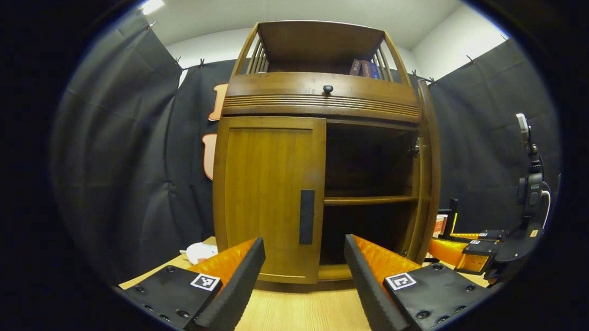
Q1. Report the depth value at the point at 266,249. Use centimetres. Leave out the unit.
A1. 39.9

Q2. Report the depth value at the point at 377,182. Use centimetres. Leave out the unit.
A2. 70.8

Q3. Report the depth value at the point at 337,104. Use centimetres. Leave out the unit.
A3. 39.4

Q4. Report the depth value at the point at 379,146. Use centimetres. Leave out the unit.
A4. 68.8

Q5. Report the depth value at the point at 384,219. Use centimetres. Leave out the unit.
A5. 59.3

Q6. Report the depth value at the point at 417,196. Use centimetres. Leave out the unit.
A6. 37.0

